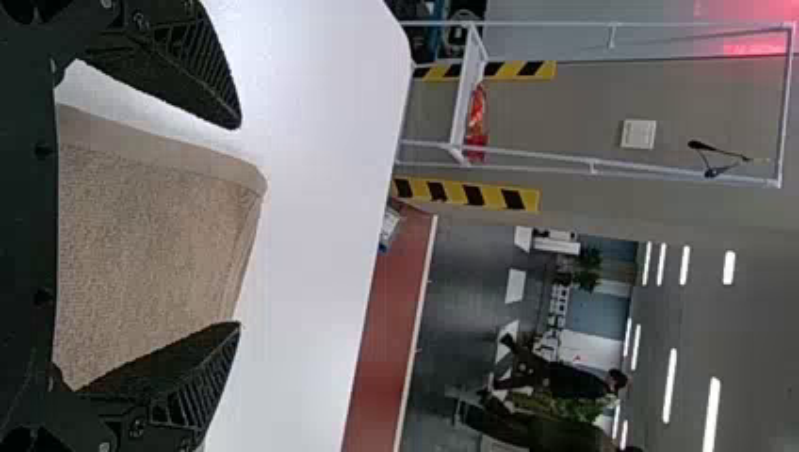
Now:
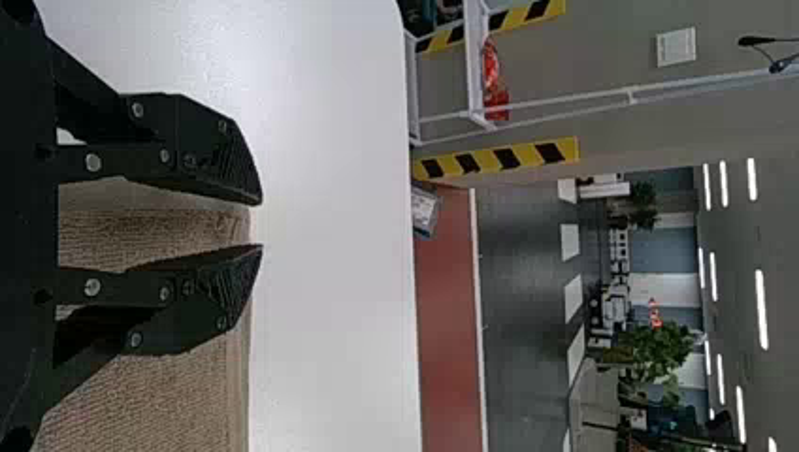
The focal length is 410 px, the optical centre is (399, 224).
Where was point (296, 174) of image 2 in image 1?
[303, 171]
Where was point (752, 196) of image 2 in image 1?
[682, 281]
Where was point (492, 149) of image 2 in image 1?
[462, 184]
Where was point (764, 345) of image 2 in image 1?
[665, 420]
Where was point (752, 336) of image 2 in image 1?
[657, 409]
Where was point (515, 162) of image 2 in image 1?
[480, 201]
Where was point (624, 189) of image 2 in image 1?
[575, 249]
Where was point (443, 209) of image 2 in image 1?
[405, 229]
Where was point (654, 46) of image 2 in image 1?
[621, 128]
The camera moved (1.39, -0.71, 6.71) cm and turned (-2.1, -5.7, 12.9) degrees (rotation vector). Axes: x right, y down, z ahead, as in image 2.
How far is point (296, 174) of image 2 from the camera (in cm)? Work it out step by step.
Match in image 1: (303, 171)
Lens distortion: small
With the camera's turn undone = (303, 171) rotated by (2.1, 5.7, -12.9) degrees = (334, 175)
Parallax in x = 334 - 296 = 38 px
Pixels from centre = 334 - 399 = -65 px
Depth = (focal length × move right - pixels from centre × move ahead) / parallax = (410 × 1.39 - (-65) × 6.71) / 38 = (569.9 - (-436.15)) / 38 = 1006.05 / 38 = 26.5 cm
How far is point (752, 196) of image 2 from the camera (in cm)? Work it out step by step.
Match in image 1: (682, 281)
Lens distortion: small
With the camera's turn undone = (682, 281) rotated by (2.1, 5.7, -12.9) degrees = (751, 195)
Parallax in x = 751 - 752 = -1 px, too small to triangulate
Depth ≈ 653.6 cm
